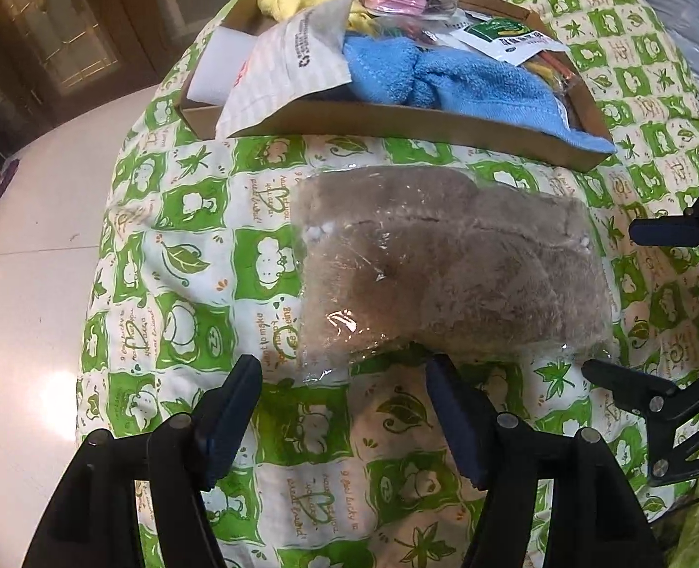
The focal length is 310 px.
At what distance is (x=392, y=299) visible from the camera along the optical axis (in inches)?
4.49

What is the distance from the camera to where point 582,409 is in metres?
0.124

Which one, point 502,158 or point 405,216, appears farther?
point 502,158

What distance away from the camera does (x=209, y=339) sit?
0.122m

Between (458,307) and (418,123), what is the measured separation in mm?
110

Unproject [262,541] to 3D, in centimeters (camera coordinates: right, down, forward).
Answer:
(-3.4, 10.2, 8.7)

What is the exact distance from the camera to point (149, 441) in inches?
2.38

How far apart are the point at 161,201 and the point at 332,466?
0.169 m

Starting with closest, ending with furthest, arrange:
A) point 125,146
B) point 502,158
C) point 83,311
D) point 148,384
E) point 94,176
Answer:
point 148,384
point 502,158
point 125,146
point 83,311
point 94,176

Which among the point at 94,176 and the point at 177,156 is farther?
the point at 94,176

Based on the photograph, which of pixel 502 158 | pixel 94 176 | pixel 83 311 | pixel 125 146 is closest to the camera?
pixel 502 158

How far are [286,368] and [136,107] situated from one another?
1313 mm

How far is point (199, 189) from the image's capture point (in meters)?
0.157

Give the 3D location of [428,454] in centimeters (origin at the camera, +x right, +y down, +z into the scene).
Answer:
(3.6, 7.7, 12.2)

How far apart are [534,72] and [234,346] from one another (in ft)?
0.839

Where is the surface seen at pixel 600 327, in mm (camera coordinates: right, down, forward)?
(137, 24, 127)

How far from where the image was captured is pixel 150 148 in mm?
174

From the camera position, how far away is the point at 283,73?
111mm

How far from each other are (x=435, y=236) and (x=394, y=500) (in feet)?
0.377

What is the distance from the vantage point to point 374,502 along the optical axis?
107 mm

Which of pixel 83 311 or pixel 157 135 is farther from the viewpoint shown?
pixel 83 311

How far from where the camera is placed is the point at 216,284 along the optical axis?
136mm

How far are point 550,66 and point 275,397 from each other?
26.5cm
